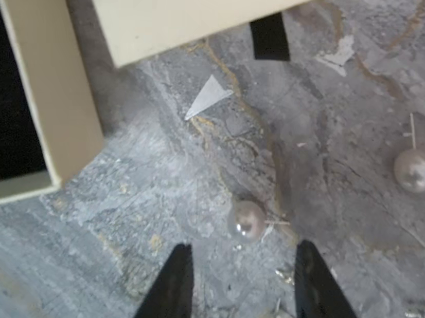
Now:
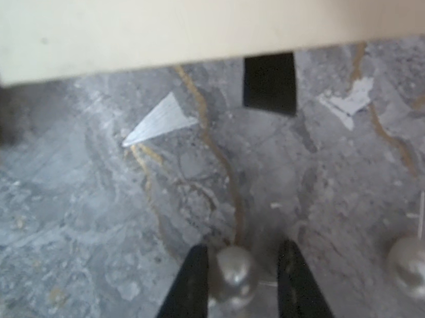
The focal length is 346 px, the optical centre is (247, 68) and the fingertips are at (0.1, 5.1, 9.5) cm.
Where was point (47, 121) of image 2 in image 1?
[133, 112]
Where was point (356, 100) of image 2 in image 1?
[343, 54]
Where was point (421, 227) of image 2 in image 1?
[415, 141]
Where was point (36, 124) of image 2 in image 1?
[125, 115]
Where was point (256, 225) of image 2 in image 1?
[289, 162]
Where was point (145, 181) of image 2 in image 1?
[204, 142]
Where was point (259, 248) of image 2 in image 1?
[295, 180]
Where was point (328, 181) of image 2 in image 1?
[336, 119]
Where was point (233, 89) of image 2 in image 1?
[253, 63]
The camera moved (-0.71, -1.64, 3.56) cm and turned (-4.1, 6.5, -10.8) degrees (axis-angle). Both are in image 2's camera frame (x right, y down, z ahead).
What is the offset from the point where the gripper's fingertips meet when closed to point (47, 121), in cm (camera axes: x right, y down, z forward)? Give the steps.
Same point in image 1: (133, 112)
Lens distortion: small
Without the rotation = (133, 112) rotated by (4.1, -6.5, 10.8) degrees = (84, 62)
Parallax in y = 62 - 121 = -59 px
Pixels from centre = 62 - 68 = -6 px
Depth = (focal length * move down - pixels from centre * move ahead) / parallax = (346 * (-1.64) - (-6) * 3.56) / (-59) = (-567.44 - (-21.36)) / (-59) = -546.08 / (-59) = 9.3 cm
Right of the camera = (x - centre x) * depth / focal length = (47 - 247) * 9.3 / 346 = -5.4 cm
Down from the camera = (y - centre y) * depth / focal length = (121 - 68) * 9.3 / 346 = 1.4 cm
Offset = (right, down, depth) - fingertips = (-5.4, 1.4, 9.3) - (0.1, 5.1, 9.5) = (-5.5, -3.7, -0.2) cm
Between the fingers? no
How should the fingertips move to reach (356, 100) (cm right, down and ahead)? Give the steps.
Same point in image 1: (343, 54)
Lens distortion: small
Without the rotation = (343, 54) rotated by (4.1, -6.5, 10.8) degrees = (306, 44)
Parallax in y = 44 - 100 = -56 px
Pixels from centre = 44 - 68 = -24 px
Depth = (focal length * move down - pixels from centre * move ahead) / parallax = (346 * (-1.64) - (-24) * 3.56) / (-56) = (-567.44 - (-85.44)) / (-56) = -482 / (-56) = 8.6 cm
Right of the camera = (x - centre x) * depth / focal length = (356 - 247) * 8.6 / 346 = 2.7 cm
Down from the camera = (y - centre y) * depth / focal length = (100 - 68) * 8.6 / 346 = 0.8 cm
Offset = (right, down, depth) - fingertips = (2.7, 0.8, 8.6) - (0.1, 5.1, 9.5) = (2.6, -4.3, -0.9) cm
Between the fingers? no
